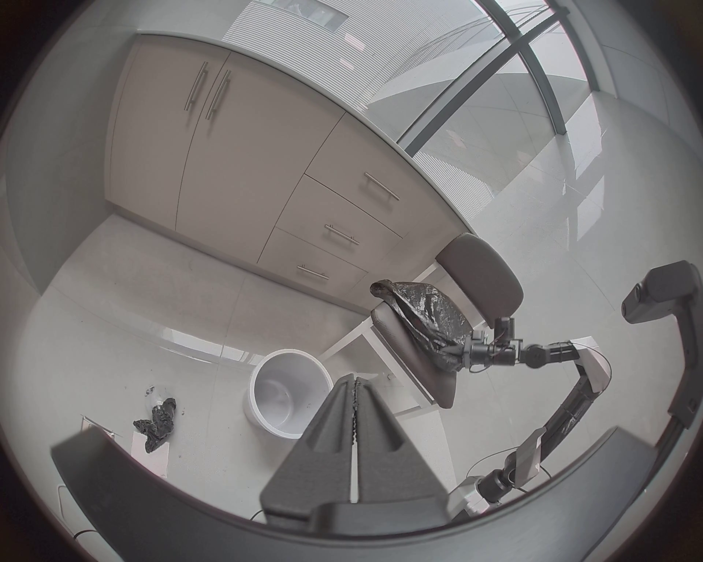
* **dist the surface at 240,145 to the surface at 423,276:** 81.3 cm
* **the surface at 423,276 distance from viewpoint:** 78.2 cm
* **line length the surface at 195,293 to the surface at 442,287:** 118.6 cm
* **depth excess of the surface at 442,287 over the surface at 195,293:** 39.6 cm
* **spatial distance the surface at 274,415 to the surface at 209,212:** 74.6 cm
* **farther from camera (the surface at 240,145 vs the surface at 293,210):** the surface at 293,210
* **the surface at 209,212 range from camera:** 55.3 cm
* **distance from camera to the surface at 274,415:** 53.6 cm
